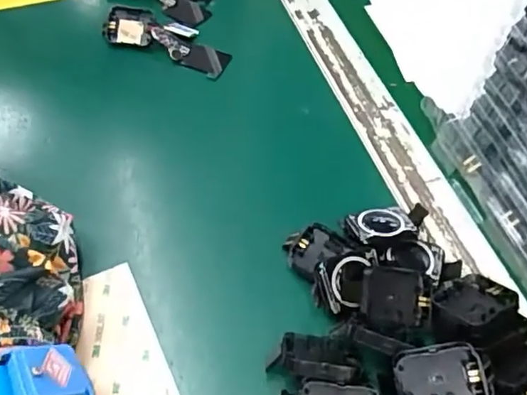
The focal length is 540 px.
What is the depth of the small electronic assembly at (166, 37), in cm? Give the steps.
Opposite edges: (106, 20), (229, 62)
True size ≈ 11.4 cm
Size in the image = √((229 − 106)² + (62 − 20)²) = 130 px
Distance = focal length × true size ÷ size in the image = 540 × 11.4 ÷ 130 = 47.4 cm
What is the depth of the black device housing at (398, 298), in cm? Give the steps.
Opposite edges: (361, 300), (429, 300)
True size ≈ 3.9 cm
Size in the image = 429 − 361 = 68 px
Distance = focal length × true size ÷ size in the image = 540 × 3.9 ÷ 68 = 31.0 cm
